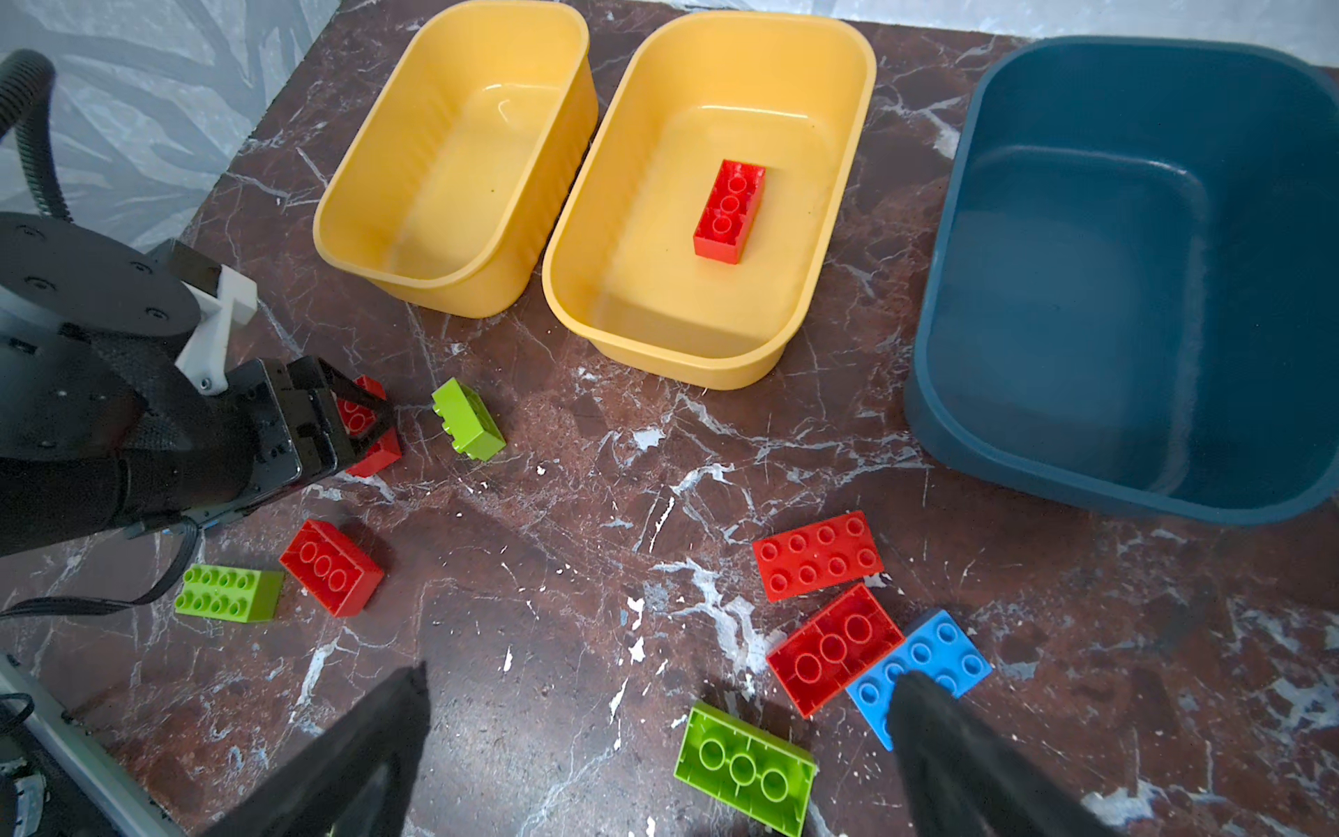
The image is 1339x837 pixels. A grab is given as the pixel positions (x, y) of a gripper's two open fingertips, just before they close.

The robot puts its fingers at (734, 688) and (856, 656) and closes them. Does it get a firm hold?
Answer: No

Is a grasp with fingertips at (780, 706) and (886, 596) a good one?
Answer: Yes

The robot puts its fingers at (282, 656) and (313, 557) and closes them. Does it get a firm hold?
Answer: No

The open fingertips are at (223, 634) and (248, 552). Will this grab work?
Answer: Yes

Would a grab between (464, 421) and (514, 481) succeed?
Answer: No

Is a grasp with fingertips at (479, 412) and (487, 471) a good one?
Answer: No

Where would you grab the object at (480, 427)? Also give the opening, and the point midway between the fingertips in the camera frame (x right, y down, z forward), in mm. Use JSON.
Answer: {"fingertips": [[443, 447], [505, 401]], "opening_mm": 54, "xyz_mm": [-128, 2, 340]}

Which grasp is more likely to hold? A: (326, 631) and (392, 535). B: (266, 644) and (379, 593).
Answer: A

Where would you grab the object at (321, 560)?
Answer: [[314, 604], [370, 528]]

